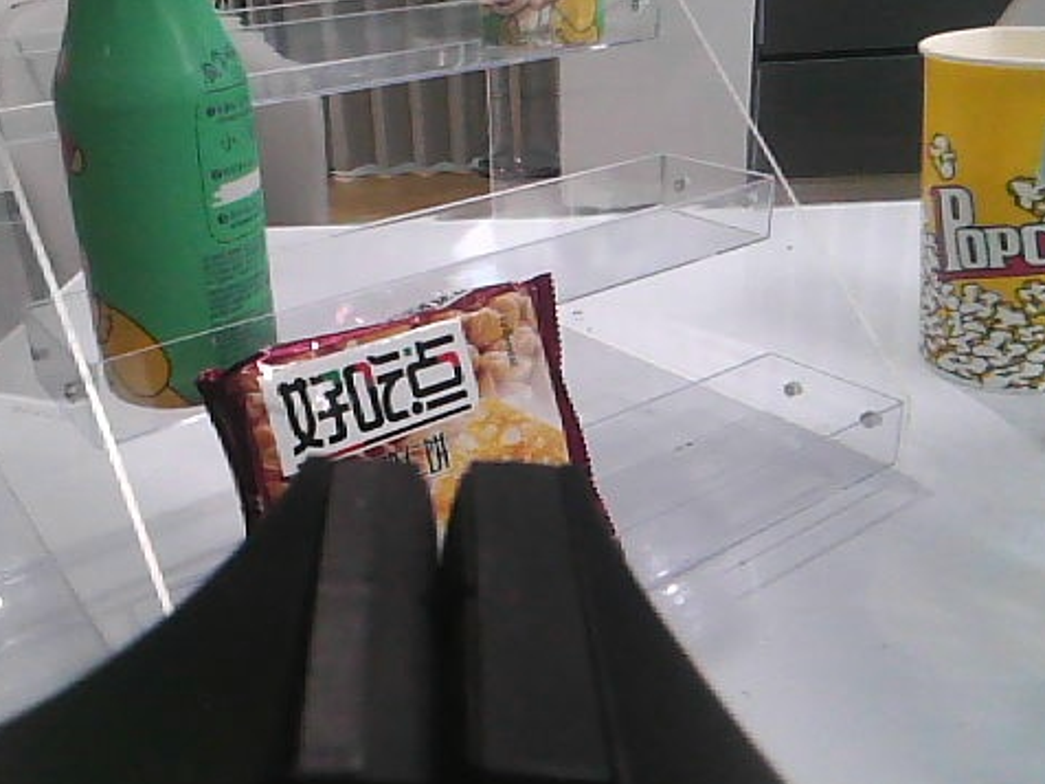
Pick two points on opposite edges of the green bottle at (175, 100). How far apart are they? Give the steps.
Real size: about 6.5 cm
Edge pixels: (58, 118), (251, 90)
Apparent size = sqrt((251 - 58)^2 + (118 - 90)^2) = 195 px
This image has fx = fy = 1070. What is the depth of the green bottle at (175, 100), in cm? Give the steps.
Distance from the camera = focal length * real size / apparent size = 1070 * 6.5 / 195 = 35.7 cm
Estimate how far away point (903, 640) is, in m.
0.403
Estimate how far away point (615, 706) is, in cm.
7.4
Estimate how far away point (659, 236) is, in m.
0.503
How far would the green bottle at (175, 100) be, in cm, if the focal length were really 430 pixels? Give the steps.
Distance from the camera = focal length * real size / apparent size = 430 * 6.5 / 195 = 14.3 cm
